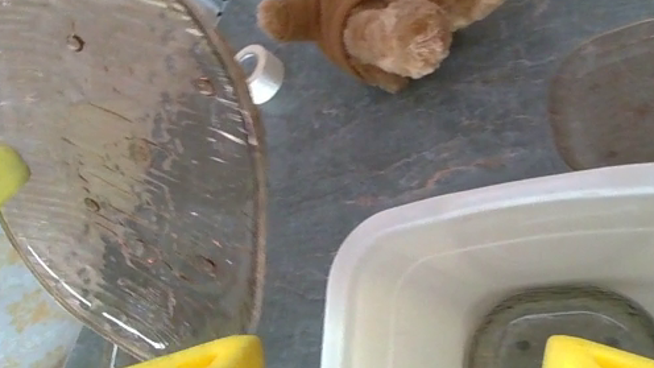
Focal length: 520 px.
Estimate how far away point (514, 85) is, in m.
0.486
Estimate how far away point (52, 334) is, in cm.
71.5
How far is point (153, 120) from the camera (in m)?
0.178
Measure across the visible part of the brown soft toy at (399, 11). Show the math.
True size: about 22.2 cm
Edge pixels: (259, 8), (488, 14)
Apparent size = sqrt((488 - 259)^2 + (14 - 8)^2) = 229 px
